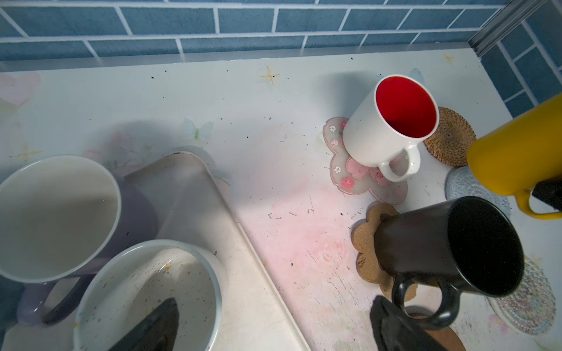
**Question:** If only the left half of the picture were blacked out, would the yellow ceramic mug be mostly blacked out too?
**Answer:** No.

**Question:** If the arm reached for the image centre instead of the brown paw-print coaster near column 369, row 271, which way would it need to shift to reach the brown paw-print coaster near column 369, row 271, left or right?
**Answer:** Right.

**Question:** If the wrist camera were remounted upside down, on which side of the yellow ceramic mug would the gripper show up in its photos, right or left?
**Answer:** Right.

